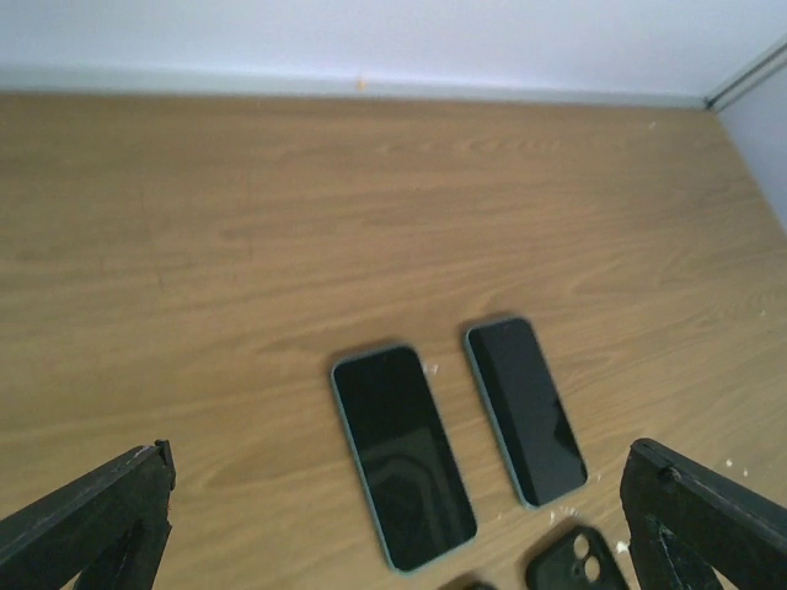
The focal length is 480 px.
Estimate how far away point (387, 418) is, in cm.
33.8
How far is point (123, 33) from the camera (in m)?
0.350
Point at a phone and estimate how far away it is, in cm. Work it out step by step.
Position in the image: (419, 503)
Edge pixels: (368, 352), (437, 557)
Size in the image = sqrt((437 - 368)**2 + (557 - 352)**2) = 216 px
Physical size ~ 14.5 cm
Distance from the camera = focal length * physical size / size in the image = 480 * 14.5 / 216 = 32.2 cm
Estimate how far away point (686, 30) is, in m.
0.583
